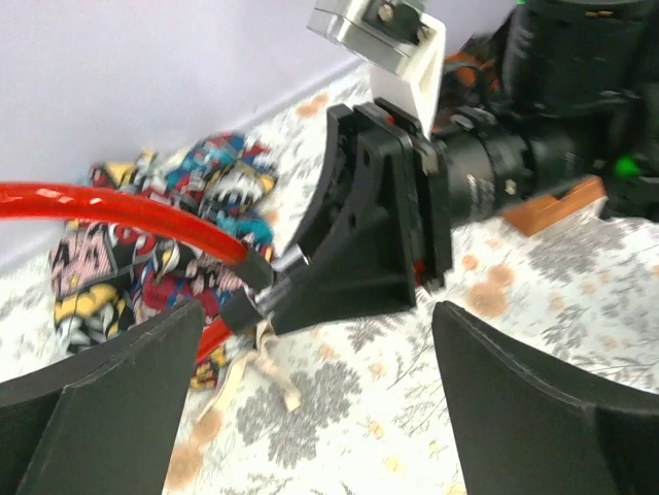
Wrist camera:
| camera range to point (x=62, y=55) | 51.8 cm |
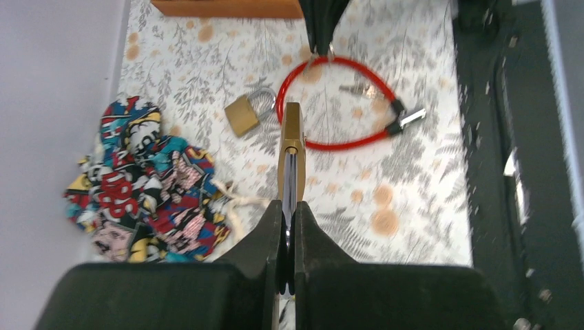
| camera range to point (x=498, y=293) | 38.3 cm |
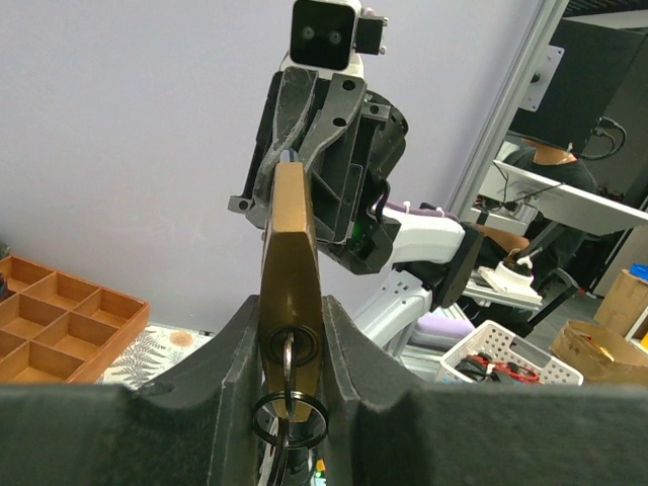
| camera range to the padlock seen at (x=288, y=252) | 10.3 cm |
